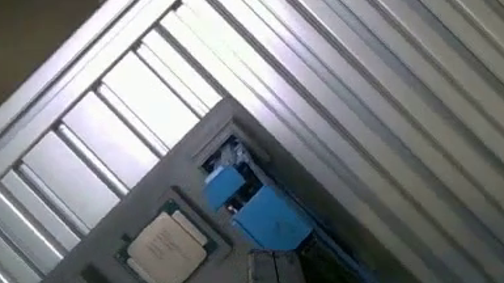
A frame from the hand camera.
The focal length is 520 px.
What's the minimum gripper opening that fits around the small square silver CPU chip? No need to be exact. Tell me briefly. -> I'd estimate 5 cm.
